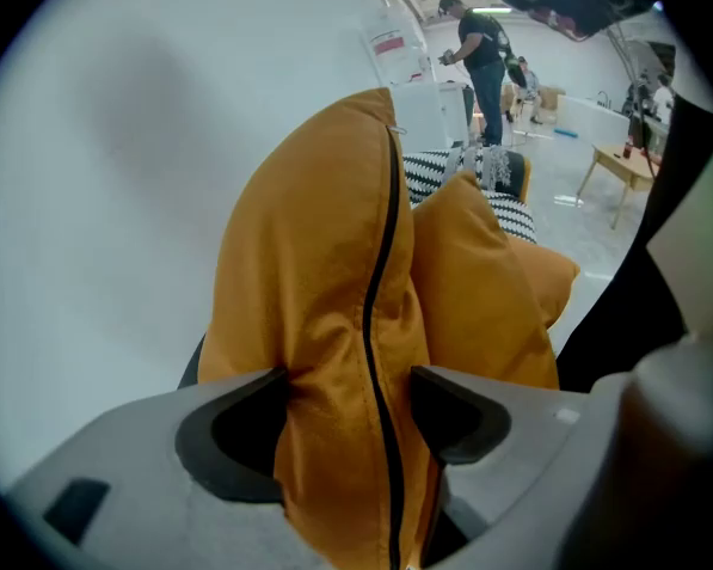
For this image, determine the depth of the spot at (192, 331). No need to be exact.

0.29 m

the spot at (461, 132) further from lens than the spot at (363, 290)
(Y/N)

Y

How far does the camera sit from the spot at (244, 138)? No need to be exact.

0.30 m

The spot at (388, 252) vs the spot at (188, 226): is the first one farther from the camera? (Y/N)

N

